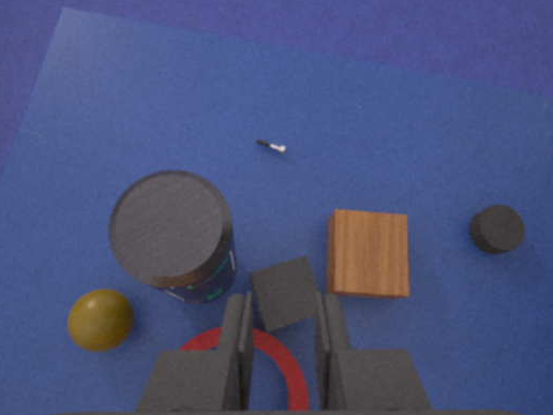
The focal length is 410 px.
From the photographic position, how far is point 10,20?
1.345m

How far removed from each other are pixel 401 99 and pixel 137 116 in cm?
22.4

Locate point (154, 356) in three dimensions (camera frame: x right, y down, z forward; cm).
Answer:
(-8.4, 10.3, 28.8)

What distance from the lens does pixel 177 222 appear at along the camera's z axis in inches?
7.06

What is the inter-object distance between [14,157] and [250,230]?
18.8 centimetres

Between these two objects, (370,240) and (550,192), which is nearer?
(370,240)

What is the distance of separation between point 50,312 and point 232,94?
8.40 inches

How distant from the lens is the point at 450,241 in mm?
327

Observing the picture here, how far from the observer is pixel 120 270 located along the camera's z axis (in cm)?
30.3

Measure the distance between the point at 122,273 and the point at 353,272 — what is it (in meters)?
0.165

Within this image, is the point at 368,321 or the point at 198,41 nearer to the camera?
the point at 368,321

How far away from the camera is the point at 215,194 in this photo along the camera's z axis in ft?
0.609

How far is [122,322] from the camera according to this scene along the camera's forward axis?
263mm

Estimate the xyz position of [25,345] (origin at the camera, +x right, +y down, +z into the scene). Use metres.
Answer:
(-0.169, 0.093, 0.284)

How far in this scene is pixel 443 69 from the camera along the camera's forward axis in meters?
1.421

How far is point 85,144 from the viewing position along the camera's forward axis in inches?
12.90

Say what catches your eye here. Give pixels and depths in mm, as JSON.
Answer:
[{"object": "ball", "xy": [101, 320], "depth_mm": 255}, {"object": "cube", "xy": [284, 293], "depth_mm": 268}, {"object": "bolt", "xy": [271, 146], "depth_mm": 333}, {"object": "can", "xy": [175, 236], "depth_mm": 178}, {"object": "cap", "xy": [496, 230], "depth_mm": 315}, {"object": "block", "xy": [368, 254], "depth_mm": 288}]
